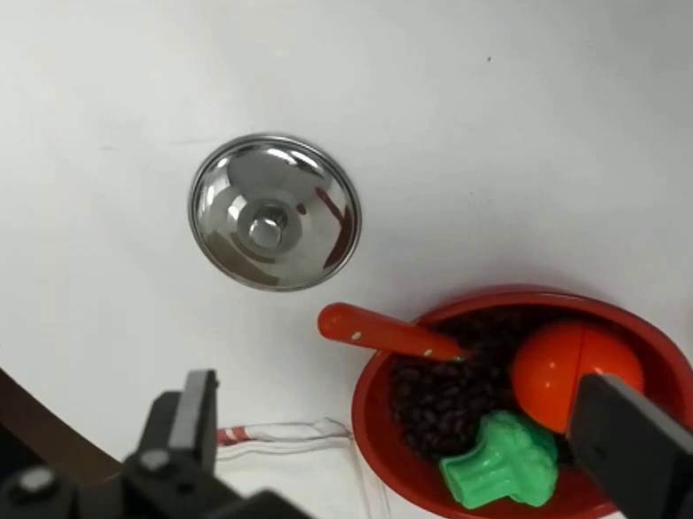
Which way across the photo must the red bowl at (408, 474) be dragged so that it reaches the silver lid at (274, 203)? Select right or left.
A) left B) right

A)

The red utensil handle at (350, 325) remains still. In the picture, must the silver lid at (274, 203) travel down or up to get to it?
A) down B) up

A)

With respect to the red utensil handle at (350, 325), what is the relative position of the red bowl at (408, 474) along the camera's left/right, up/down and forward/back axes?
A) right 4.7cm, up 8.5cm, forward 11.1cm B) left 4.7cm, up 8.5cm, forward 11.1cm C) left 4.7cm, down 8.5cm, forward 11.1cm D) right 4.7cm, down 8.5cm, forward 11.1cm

D)

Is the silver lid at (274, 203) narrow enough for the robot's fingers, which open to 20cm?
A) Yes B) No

A)

